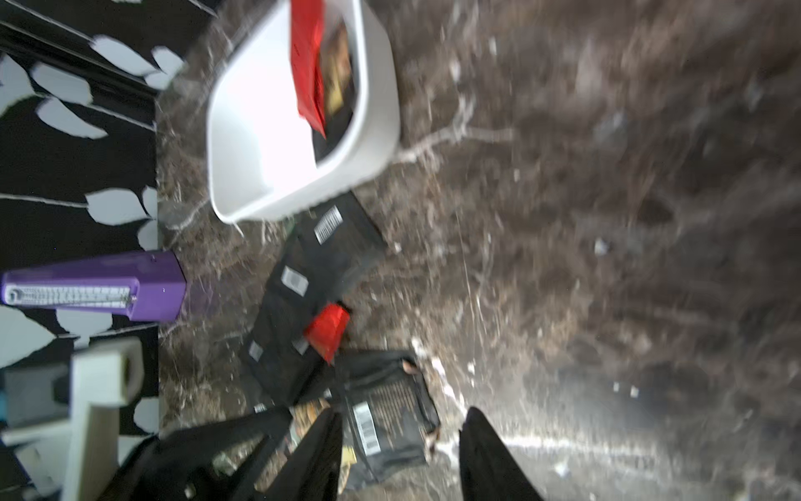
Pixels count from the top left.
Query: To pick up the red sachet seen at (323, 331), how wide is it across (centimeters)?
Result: About 3.6 cm.
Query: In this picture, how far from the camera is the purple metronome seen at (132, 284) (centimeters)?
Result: About 47.4 cm.
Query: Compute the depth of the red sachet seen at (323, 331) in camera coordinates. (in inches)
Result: About 11.3 in.
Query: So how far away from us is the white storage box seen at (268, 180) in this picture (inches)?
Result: About 14.6 in.
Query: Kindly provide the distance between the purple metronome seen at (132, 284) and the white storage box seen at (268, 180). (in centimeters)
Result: About 32.8 cm.
